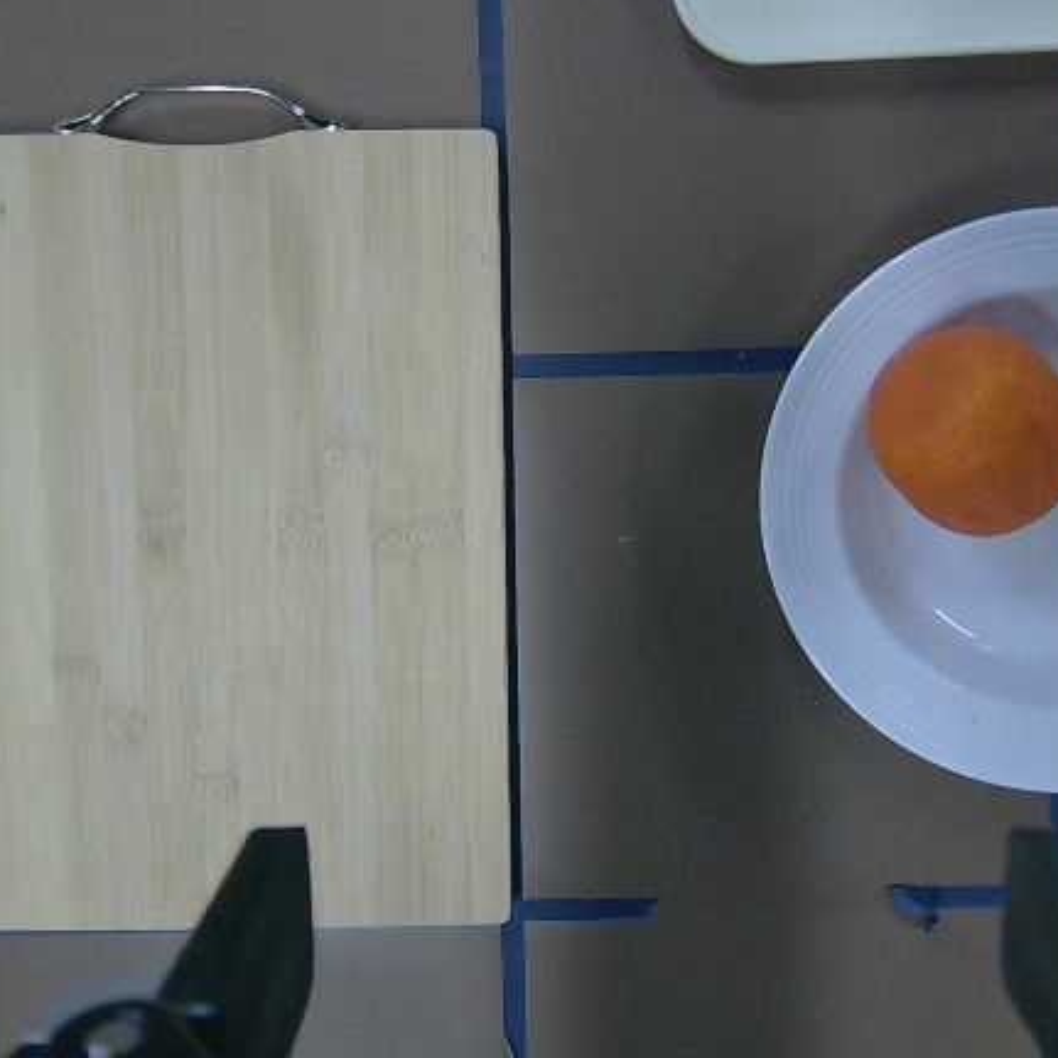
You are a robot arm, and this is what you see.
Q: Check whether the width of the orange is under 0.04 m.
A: no
